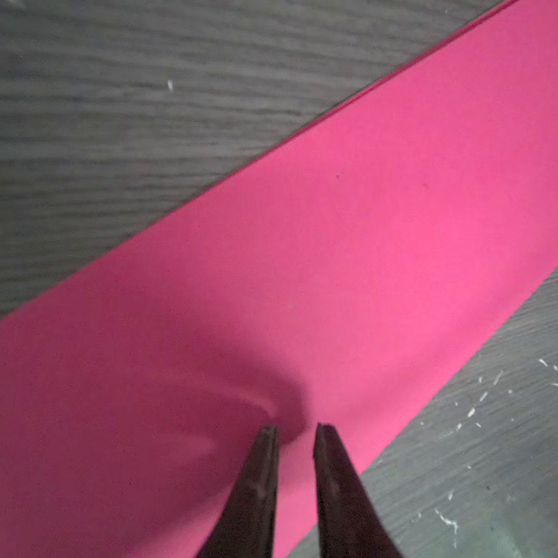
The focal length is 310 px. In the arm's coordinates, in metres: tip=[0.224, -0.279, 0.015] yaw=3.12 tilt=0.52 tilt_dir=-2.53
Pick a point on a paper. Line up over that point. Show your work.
Paper: at (319, 242)
Going straight down, the gripper lands at: (287, 441)
Error right in the picture ~ 0.010 m
Error up in the picture ~ 0.058 m
Picture right, in the arm's axes = (cos(yaw), sin(yaw)) = (cos(3.12), sin(3.12)) = (-1.000, 0.022)
Picture up, in the arm's axes = (-sin(yaw), cos(yaw)) = (-0.022, -1.000)
Move = error right * picture right + error up * picture up = 0.010 * (-1.000, 0.022) + 0.058 * (-0.022, -1.000) = (-0.011, -0.058) m
Goal = tip + move = (0.224, -0.279) + (-0.011, -0.058) = (0.213, -0.337) m
Length of the move = sqrt((-0.011)**2 + (-0.058)**2) = 0.059 m
Lined up to begin with (within 0.02 m)? 0.059 >= 0.02, so no
